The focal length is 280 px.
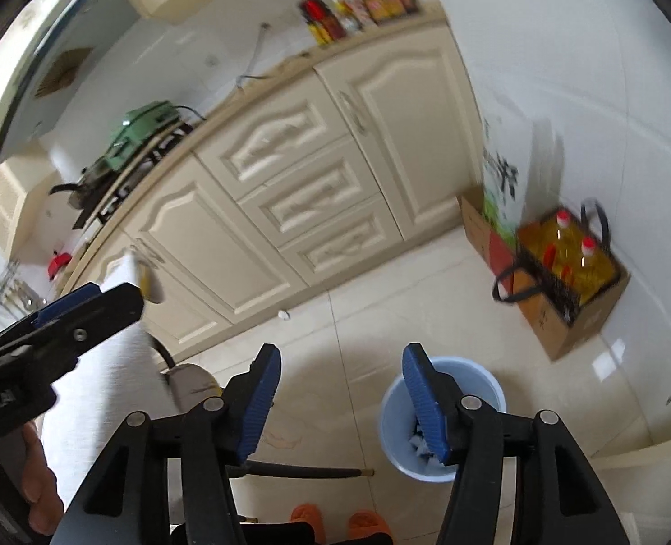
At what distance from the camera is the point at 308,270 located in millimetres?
1015

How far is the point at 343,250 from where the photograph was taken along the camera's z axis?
977 mm

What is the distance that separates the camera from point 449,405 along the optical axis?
73 mm

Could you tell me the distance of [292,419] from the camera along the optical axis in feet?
2.699

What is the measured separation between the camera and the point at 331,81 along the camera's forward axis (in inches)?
23.04

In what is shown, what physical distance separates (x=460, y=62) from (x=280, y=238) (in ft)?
2.599

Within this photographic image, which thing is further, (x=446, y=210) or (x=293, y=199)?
(x=446, y=210)

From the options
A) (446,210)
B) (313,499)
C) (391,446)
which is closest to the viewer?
(391,446)

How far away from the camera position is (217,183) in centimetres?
72.7

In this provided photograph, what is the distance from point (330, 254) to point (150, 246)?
25.58 inches

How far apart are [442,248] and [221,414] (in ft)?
3.360

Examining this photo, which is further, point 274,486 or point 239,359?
point 239,359

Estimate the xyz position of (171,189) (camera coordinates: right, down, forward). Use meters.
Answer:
(-0.490, -0.250, 0.703)

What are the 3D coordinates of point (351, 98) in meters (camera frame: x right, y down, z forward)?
(0.041, -0.454, 0.624)

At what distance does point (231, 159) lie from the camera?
68.7 centimetres

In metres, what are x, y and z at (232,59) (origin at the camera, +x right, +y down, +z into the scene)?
(-0.443, -0.911, 0.867)

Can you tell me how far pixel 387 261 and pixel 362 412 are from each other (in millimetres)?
560

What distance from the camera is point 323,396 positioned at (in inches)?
32.78

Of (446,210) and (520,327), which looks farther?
(446,210)

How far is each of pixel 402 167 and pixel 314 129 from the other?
0.950 feet

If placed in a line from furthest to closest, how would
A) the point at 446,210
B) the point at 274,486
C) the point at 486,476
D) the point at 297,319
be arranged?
the point at 297,319 → the point at 446,210 → the point at 274,486 → the point at 486,476

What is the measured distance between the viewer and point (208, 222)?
80.4 centimetres

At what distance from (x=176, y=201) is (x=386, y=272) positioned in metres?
0.776
